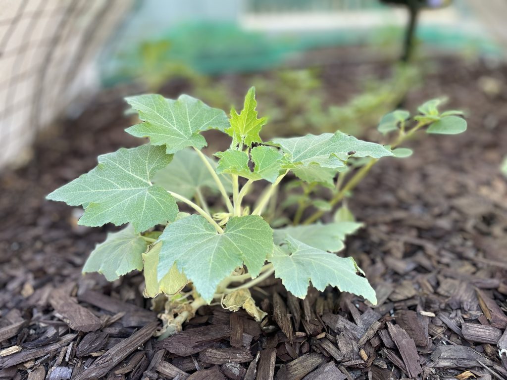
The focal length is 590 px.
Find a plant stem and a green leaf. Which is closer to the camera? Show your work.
Plant stem: pixel (344, 190), depth ~ 60.5 cm
Green leaf: pixel (123, 189), depth ~ 46.1 cm
Compare the depths: 46.1 < 60.5
Closer: green leaf
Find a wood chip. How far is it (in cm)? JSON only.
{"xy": [119, 307], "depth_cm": 54.9}
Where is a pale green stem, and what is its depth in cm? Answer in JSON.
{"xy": [216, 180], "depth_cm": 49.0}
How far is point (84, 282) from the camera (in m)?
0.585
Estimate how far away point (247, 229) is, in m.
0.442
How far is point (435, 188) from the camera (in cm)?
76.7
